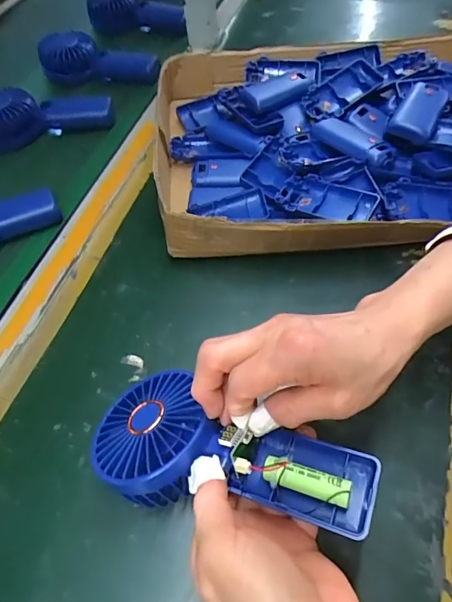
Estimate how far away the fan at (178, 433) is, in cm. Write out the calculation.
Edges: (98, 427), (381, 475)
Real size ≈ 17.5 cm
Size in pixels = √((381 - 98)² + (475 - 427)²) = 287 px
Focal length ≈ 420 px
Depth = focal length · real size / size in pixels = 420 · 17.5 / 287 = 25.6 cm
